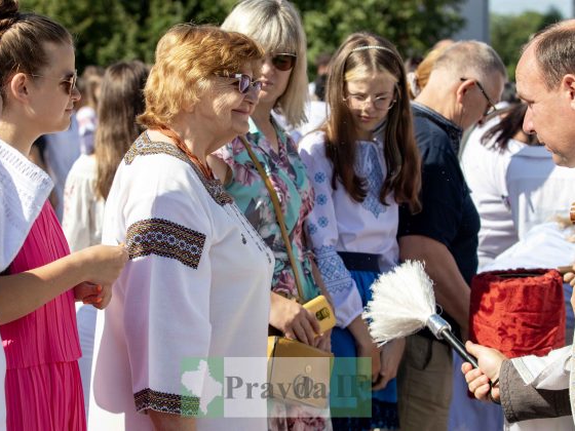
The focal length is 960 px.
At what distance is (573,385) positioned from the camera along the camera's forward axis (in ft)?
7.11

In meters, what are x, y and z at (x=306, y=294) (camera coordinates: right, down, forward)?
(0.07, 0.27, 3.32)

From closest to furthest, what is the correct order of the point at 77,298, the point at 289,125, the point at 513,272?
the point at 77,298
the point at 513,272
the point at 289,125

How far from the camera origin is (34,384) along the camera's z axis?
7.70ft

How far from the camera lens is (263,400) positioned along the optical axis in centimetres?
287

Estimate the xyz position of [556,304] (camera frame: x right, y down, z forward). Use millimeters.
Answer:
(844, 279, 3041)

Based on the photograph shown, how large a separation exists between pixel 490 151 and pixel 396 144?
6.03ft

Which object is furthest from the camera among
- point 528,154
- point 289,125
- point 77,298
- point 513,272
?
point 528,154

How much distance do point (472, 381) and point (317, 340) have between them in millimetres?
573

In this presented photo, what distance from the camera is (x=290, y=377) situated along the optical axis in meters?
3.01

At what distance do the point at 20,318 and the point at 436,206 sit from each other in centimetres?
206

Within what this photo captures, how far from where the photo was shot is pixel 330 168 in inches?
148

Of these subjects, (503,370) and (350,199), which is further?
(350,199)

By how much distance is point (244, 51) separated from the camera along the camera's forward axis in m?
2.80

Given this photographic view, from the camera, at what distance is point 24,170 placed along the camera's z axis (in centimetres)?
207

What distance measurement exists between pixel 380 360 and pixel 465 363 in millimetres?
803

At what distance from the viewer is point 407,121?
3.89 meters

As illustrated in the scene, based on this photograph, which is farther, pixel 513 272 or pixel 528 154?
pixel 528 154

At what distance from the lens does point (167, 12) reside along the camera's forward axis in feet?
65.9

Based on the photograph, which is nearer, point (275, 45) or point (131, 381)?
point (131, 381)

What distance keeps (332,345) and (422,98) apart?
1410 mm

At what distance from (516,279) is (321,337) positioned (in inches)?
26.7

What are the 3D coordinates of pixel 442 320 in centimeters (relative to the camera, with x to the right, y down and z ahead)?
(46, 32, 291)
